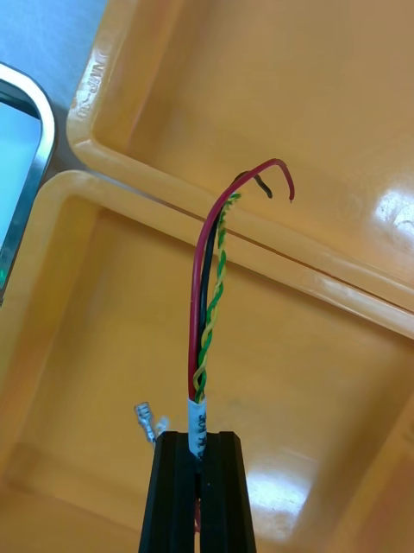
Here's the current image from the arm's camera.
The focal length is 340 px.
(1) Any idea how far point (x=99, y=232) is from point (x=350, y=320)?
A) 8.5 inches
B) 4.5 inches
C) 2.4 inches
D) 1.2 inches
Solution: A
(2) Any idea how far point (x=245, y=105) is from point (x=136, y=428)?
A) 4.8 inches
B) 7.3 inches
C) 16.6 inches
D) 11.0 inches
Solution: D
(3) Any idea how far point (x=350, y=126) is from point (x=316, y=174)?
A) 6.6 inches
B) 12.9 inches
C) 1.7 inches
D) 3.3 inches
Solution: C
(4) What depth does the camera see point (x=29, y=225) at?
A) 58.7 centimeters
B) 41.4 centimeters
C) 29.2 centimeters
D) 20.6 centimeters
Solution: D
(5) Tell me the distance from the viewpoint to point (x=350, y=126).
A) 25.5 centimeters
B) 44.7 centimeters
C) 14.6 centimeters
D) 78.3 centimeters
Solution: A
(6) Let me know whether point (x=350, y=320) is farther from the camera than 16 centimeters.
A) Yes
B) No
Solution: A
